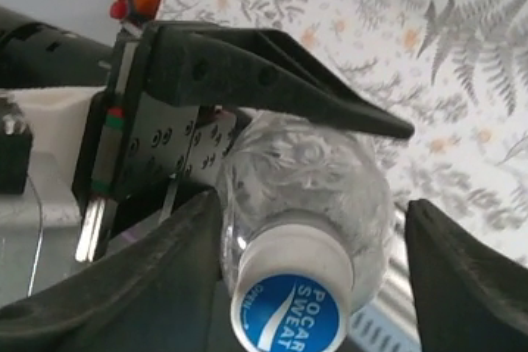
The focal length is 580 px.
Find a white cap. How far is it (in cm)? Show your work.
Location: (291, 301)
Endpoints: (233, 290), (351, 300)
Apparent span = √((351 − 233)² + (300 − 290)²) = 118 px
True span ≈ 2.8 cm
Distance = focal length × true span ÷ apparent span = 580 × 2.8 ÷ 118 = 13.8 cm
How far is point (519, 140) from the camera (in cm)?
44.3
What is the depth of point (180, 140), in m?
0.218
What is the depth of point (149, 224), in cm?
22.7
